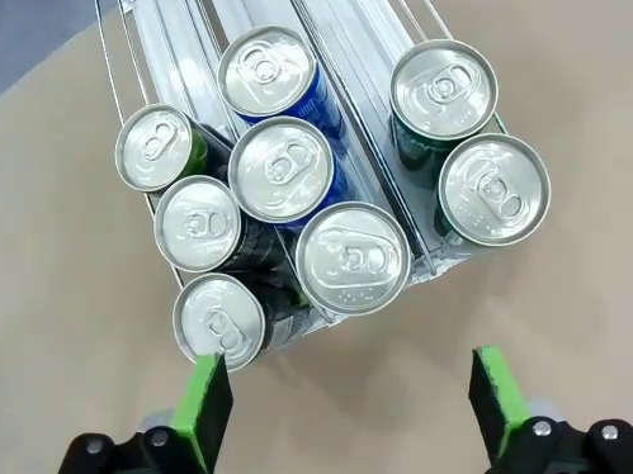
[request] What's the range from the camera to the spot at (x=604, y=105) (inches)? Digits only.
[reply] 12.3
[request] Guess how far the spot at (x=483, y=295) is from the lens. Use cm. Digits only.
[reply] 32.6
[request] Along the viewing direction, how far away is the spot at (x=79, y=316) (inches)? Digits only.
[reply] 15.6
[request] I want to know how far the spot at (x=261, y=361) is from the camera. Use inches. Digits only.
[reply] 14.1
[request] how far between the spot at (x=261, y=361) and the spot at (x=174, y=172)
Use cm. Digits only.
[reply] 18.0
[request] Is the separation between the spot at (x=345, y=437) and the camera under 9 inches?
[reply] No.
